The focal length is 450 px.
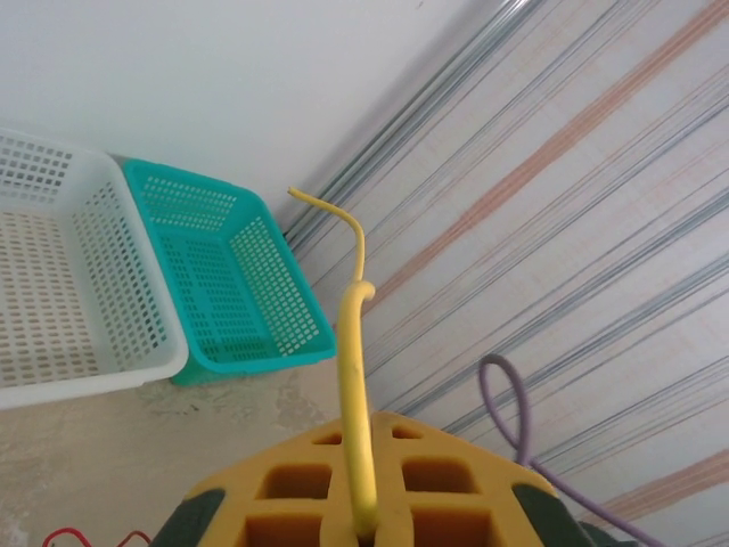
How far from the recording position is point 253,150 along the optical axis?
848mm

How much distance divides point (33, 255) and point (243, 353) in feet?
0.998

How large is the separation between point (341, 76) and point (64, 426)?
683mm

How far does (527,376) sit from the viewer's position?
30.28 inches

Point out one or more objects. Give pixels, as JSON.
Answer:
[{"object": "cable", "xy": [352, 365]}]

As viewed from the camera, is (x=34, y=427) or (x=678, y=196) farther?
(x=678, y=196)

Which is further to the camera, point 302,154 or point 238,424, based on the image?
point 302,154

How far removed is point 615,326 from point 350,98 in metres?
0.627

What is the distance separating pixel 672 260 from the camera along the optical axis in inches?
26.13

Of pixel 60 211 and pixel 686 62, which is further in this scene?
pixel 686 62

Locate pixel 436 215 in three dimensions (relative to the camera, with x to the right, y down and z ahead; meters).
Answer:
(0.150, -0.107, 0.870)

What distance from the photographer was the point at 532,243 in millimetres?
774

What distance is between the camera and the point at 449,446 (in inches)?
2.94

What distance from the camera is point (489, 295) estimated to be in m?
0.810

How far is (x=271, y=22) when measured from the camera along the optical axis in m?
0.647

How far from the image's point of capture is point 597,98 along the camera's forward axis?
724 millimetres

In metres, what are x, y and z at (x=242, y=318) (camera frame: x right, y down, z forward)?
(-0.196, 0.080, 0.739)

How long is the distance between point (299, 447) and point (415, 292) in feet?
2.696
